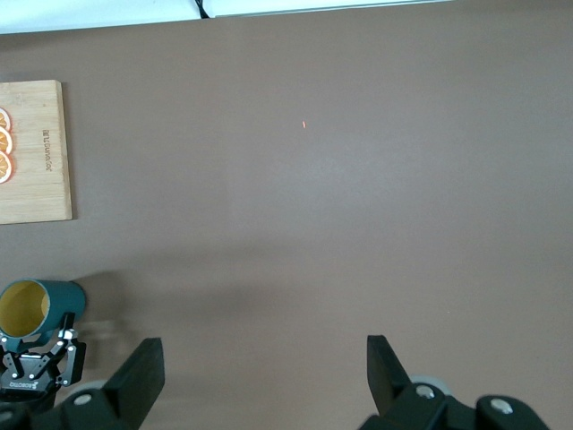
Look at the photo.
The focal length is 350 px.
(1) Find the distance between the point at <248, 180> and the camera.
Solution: 59.4 cm.
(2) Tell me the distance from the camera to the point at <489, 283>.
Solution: 59.8 cm.
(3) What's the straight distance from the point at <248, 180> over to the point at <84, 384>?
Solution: 46.3 cm.
